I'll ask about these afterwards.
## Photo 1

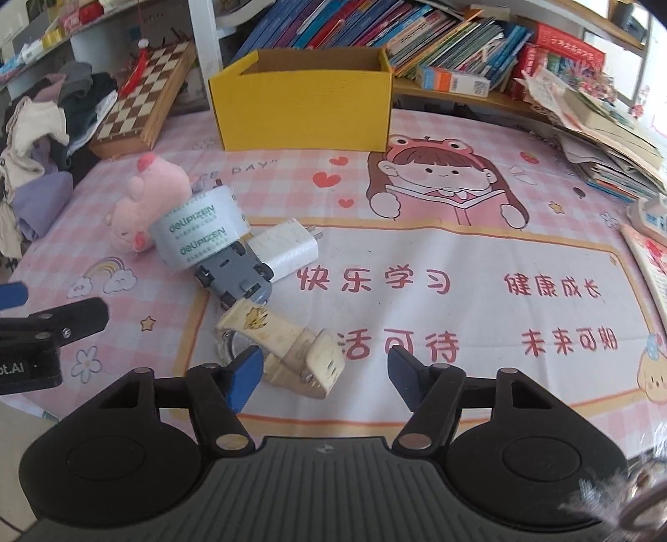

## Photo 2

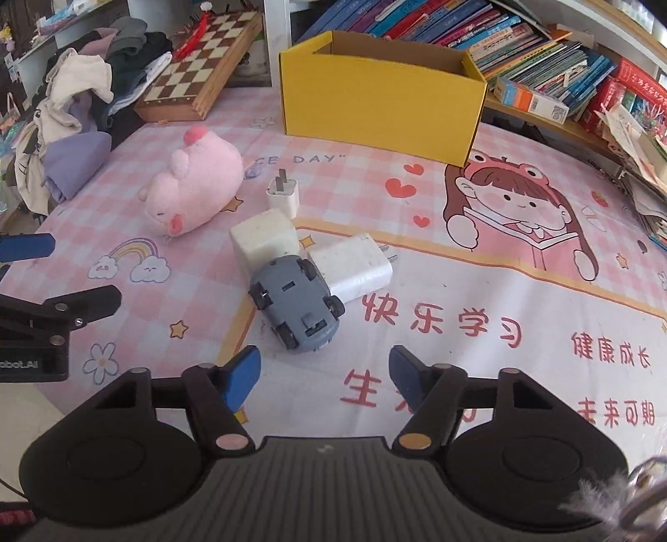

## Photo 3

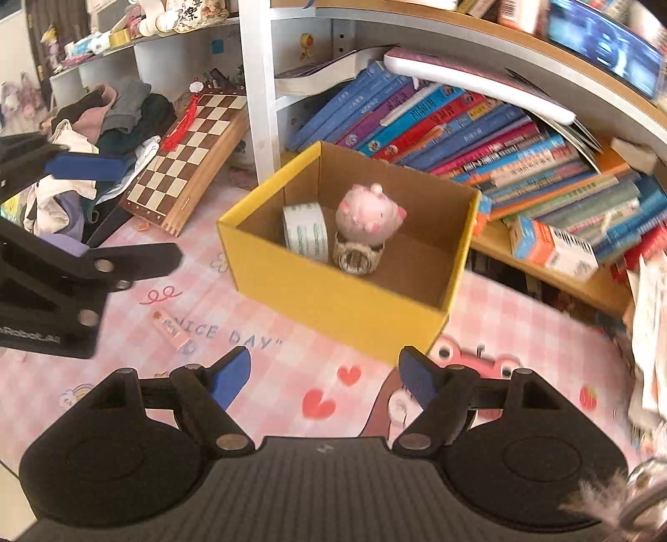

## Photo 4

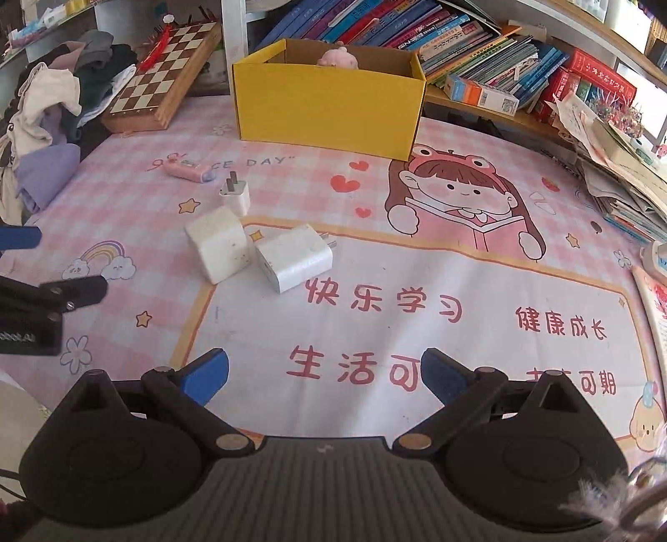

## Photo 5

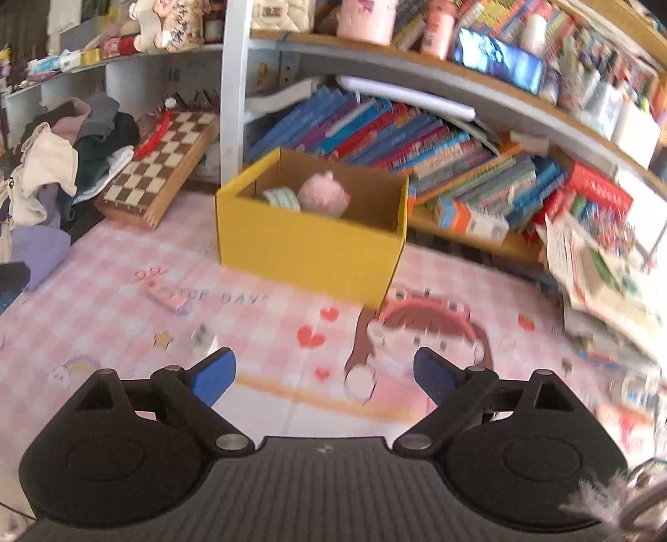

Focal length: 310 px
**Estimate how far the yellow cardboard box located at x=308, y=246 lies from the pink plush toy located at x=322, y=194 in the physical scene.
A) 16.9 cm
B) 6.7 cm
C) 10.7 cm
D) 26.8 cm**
C) 10.7 cm

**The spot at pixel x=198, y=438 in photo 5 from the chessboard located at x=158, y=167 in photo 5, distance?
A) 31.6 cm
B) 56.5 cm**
B) 56.5 cm

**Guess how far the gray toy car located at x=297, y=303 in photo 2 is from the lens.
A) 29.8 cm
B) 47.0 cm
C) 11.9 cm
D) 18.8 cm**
D) 18.8 cm

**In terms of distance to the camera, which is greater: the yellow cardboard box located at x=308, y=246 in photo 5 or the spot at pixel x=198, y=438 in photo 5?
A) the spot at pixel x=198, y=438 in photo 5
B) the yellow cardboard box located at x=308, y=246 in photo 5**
B) the yellow cardboard box located at x=308, y=246 in photo 5

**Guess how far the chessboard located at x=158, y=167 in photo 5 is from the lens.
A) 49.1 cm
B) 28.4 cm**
A) 49.1 cm

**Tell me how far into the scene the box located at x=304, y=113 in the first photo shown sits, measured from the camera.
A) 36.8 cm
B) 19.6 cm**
A) 36.8 cm

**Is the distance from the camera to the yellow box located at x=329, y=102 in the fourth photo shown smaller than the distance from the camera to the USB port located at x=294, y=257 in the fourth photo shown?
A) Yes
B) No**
B) No

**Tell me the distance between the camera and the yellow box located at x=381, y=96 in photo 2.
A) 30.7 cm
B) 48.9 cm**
A) 30.7 cm

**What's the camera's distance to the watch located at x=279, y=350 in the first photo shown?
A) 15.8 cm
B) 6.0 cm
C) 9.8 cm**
A) 15.8 cm

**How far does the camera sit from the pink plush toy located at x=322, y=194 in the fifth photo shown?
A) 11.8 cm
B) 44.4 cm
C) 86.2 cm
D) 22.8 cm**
B) 44.4 cm

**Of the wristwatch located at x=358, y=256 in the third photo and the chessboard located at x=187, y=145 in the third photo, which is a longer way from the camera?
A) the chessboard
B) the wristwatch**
A) the chessboard

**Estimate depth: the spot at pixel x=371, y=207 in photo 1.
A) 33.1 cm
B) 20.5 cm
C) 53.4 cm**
A) 33.1 cm

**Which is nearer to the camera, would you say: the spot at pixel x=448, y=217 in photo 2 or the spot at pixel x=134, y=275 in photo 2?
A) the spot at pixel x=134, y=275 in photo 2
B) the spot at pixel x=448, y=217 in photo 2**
A) the spot at pixel x=134, y=275 in photo 2

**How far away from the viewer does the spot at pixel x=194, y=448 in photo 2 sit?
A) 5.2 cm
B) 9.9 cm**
A) 5.2 cm

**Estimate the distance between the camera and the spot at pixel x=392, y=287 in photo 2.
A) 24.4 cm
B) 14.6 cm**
A) 24.4 cm

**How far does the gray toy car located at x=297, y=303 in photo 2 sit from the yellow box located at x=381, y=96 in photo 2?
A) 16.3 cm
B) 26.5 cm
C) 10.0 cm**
B) 26.5 cm

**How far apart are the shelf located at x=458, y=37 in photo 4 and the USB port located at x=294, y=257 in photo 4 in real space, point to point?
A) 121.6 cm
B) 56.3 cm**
B) 56.3 cm

